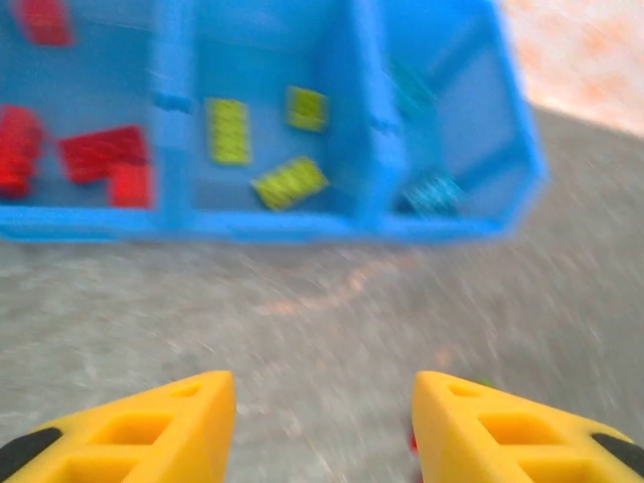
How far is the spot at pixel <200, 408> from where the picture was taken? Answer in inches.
around 2.8 inches
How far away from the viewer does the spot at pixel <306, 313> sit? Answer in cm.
around 35.5 centimeters
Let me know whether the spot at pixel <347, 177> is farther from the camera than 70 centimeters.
no
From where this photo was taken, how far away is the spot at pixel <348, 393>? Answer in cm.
around 34.6 centimeters
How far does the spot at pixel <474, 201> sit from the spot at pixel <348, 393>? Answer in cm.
around 23.0 centimeters
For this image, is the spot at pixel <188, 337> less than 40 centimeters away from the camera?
yes
